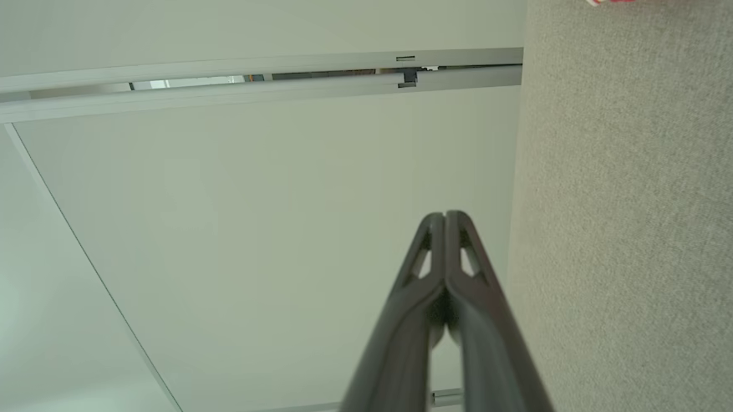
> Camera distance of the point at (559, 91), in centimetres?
Somewhere near 29.7 centimetres.
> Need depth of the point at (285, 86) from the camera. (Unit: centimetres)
Approximately 76.6 centimetres.
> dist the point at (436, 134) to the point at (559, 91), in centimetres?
Somewhere around 52.4 centimetres.
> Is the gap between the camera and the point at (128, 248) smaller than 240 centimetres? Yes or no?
yes
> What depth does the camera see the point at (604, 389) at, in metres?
That's 0.264 metres.
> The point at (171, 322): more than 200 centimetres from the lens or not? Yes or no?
no
